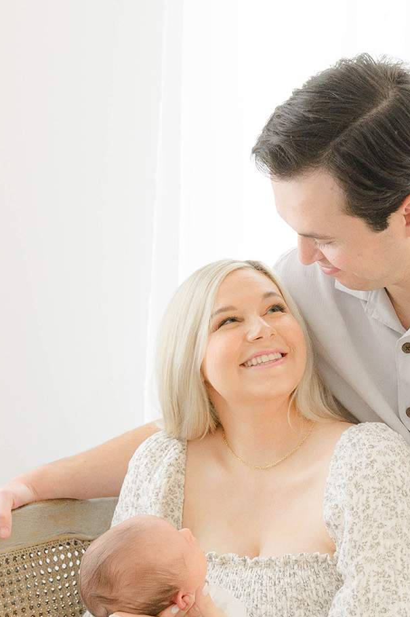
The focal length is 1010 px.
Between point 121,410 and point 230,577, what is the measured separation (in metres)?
1.22

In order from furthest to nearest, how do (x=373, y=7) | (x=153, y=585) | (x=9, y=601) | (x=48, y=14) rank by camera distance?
(x=48, y=14), (x=373, y=7), (x=9, y=601), (x=153, y=585)

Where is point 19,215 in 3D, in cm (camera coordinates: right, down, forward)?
(-50, -25, 285)

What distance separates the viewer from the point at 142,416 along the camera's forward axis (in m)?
2.69

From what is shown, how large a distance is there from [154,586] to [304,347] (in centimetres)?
50

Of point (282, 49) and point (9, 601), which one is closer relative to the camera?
point (9, 601)

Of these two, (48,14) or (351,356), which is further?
(48,14)

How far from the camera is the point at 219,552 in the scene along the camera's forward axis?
5.32 ft

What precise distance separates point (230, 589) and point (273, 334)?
0.42 m

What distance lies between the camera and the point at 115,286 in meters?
2.71

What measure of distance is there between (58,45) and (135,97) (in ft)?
0.91

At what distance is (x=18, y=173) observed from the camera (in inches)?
112

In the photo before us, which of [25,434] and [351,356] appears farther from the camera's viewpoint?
[25,434]

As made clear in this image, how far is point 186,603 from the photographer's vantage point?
1400mm

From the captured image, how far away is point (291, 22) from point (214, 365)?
37.7 inches

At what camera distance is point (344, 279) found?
1.59 metres

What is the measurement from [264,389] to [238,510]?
0.21m

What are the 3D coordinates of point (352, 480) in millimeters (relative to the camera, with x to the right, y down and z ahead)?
(224, 261, 1508)

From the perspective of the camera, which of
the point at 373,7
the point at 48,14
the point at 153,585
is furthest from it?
the point at 48,14

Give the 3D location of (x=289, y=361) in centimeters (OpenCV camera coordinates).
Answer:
(14, 9, 166)

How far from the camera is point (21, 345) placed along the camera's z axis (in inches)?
113

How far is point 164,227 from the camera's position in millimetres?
2468

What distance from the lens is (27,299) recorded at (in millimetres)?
2844
